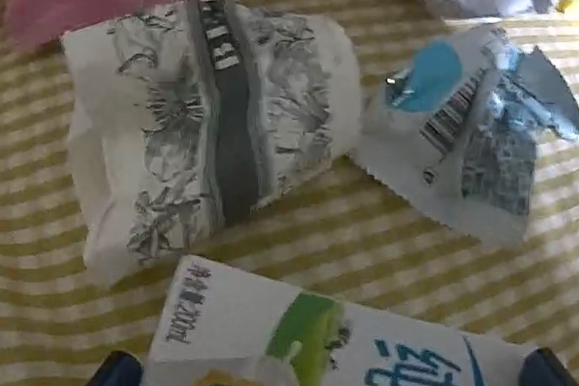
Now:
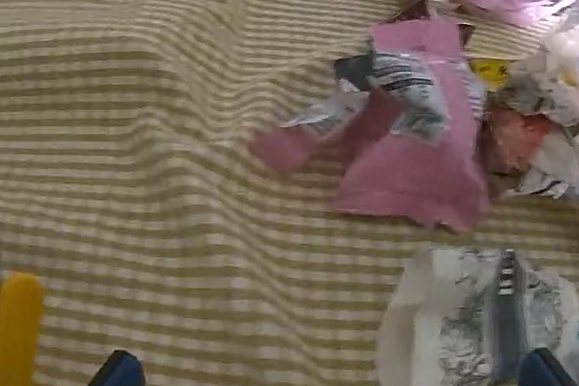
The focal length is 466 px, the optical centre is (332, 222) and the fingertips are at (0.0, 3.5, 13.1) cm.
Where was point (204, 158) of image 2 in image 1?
out of view
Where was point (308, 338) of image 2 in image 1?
out of view
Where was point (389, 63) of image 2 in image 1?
out of view
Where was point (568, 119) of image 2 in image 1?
out of view
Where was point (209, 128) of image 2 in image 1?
out of view
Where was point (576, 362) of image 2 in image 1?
[406, 146]
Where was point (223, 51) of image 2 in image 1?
out of view
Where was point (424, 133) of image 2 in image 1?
out of view
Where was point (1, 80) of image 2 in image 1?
out of view
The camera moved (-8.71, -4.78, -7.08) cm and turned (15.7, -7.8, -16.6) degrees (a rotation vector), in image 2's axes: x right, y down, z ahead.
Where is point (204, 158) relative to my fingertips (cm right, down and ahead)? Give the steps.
Same point in image 1: out of view, so can't triangulate
Depth by eye ≈ 22.9 cm
Right of the camera ≈ -6.5 cm
Down from the camera ≈ -3.3 cm
Offset = (right, down, depth) - fingertips = (-6.5, -3.3, 22.9) - (0.0, 3.5, 13.1) = (-6.5, -6.8, 9.8) cm
Between the fingers? no
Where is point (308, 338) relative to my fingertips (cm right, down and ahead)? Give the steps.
Same point in image 1: out of view, so can't triangulate
Depth by eye ≈ 21.6 cm
Right of the camera ≈ -1.2 cm
Down from the camera ≈ 5.5 cm
Offset = (right, down, depth) - fingertips = (-1.2, 5.5, 21.6) - (0.0, 3.5, 13.1) = (-1.2, 2.0, 8.5) cm
Between the fingers? no
